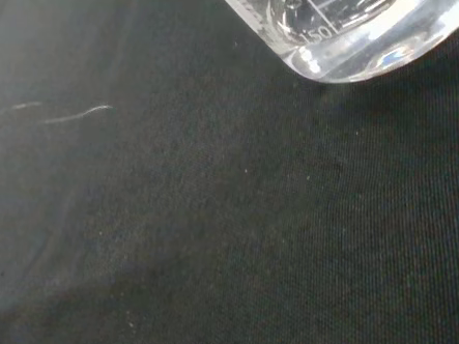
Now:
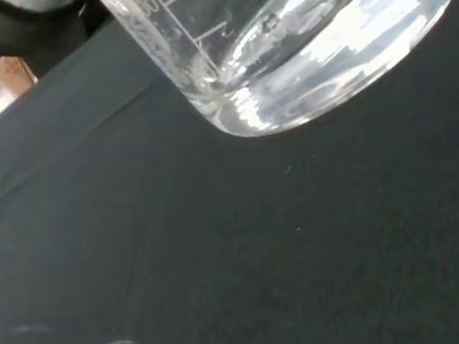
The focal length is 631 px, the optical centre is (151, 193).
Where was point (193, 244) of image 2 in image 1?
[168, 9]
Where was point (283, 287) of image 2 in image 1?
[238, 40]
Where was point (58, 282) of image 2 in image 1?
[50, 61]
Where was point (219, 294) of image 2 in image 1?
[183, 54]
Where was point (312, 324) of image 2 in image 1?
[256, 71]
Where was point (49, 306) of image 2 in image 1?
[41, 83]
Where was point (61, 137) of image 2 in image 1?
out of view
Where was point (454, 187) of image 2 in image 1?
out of view
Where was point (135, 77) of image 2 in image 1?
out of view
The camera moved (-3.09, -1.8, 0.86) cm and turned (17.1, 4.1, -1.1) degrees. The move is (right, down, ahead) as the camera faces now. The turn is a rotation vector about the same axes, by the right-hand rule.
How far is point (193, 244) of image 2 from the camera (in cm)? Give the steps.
Match in image 1: (168, 9)
Lens distortion: small
Without the rotation = (168, 9) rotated by (-17.1, -4.1, 1.1) degrees = (124, 202)
Parallax in x = 124 − 193 = -69 px
Pixels from centre = 124 − 151 = -27 px
Depth = (focal length × move right − pixels from centre × move ahead) / parallax = (631 × (-3.09) − (-27) × 0.86) / (-69) = (-1949.79 − (-23.22)) / (-69) = -1926.57 / (-69) = 27.9 cm
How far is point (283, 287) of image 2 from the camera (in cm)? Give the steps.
Match in image 1: (238, 40)
Lens distortion: small
Without the rotation = (238, 40) rotated by (-17.1, -4.1, 1.1) degrees = (191, 233)
Parallax in x = 191 − 283 = -92 px
Pixels from centre = 191 − 151 = 40 px
Depth = (focal length × move right − pixels from centre × move ahead) / parallax = (631 × (-3.09) − 40 × 0.86) / (-92) = (-1949.79 − 34.4) / (-92) = -1984.19 / (-92) = 21.6 cm
